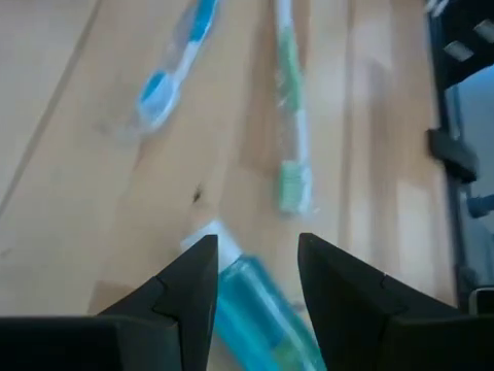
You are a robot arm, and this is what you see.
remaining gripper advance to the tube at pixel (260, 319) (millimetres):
20
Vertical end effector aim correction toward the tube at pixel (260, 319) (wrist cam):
down
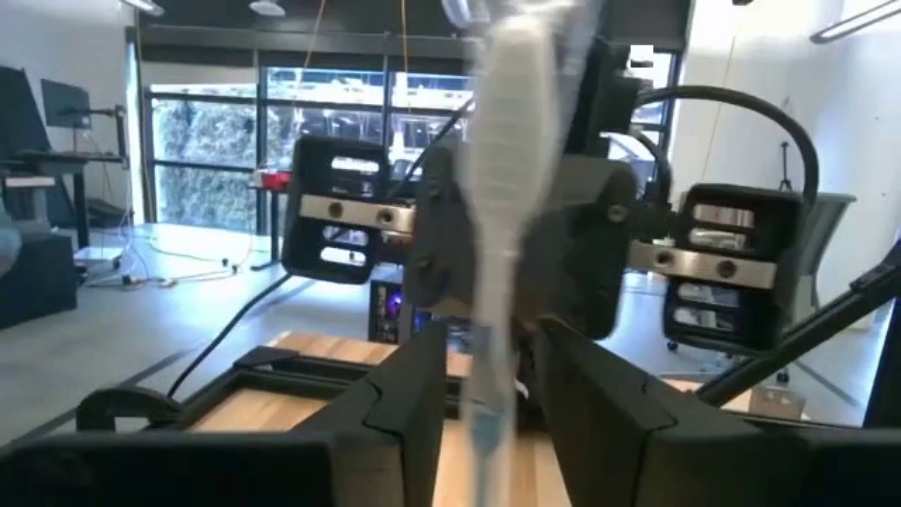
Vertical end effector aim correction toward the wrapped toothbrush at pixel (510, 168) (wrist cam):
up
